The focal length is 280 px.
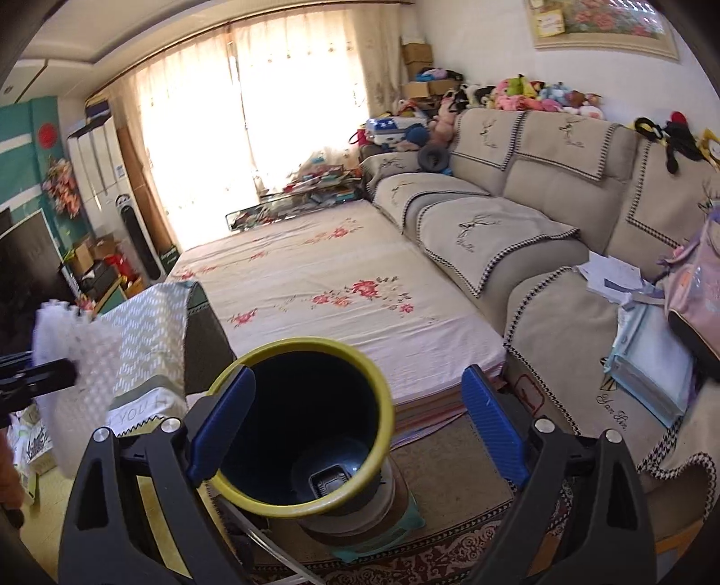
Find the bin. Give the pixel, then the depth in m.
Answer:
(306, 432), 0.428 m

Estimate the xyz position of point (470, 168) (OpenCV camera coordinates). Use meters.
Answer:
(0.747, -0.834, 1.587)

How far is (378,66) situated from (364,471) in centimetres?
298.0

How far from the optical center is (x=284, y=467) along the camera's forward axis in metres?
0.40

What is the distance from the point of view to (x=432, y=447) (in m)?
0.77

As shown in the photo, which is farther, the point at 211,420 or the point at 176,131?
the point at 176,131

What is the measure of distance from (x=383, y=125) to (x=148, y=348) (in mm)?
2138

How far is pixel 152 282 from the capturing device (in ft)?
6.67

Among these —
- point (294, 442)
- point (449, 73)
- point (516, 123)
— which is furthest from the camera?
point (449, 73)

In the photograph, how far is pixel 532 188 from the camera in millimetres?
1112

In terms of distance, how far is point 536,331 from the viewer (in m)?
0.63

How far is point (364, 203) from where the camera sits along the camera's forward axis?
228.3 cm

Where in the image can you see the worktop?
(49, 514)

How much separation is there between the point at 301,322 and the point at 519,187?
1278 mm

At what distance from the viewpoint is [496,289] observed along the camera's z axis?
81.9 centimetres

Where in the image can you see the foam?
(92, 382)

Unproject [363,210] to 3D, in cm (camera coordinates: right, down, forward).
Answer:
(4.8, -66.4, 212.9)

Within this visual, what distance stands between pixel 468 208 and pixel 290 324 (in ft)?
3.00

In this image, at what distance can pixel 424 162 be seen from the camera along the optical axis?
181.7 centimetres

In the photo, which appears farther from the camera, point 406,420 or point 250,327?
point 250,327
